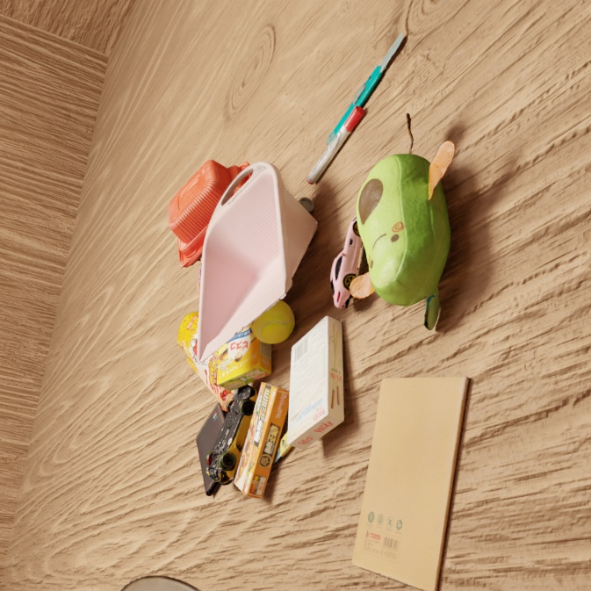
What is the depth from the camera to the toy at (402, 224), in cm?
89.3
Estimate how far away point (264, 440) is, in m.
1.122
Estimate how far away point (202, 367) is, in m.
1.326
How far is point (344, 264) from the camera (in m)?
1.000
